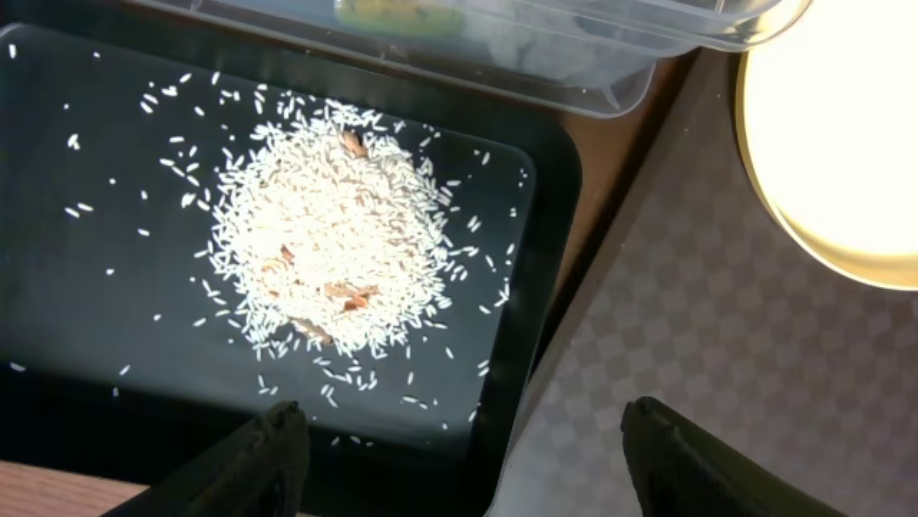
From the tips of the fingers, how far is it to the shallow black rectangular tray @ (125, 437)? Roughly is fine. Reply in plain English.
About 209 mm straight-line.
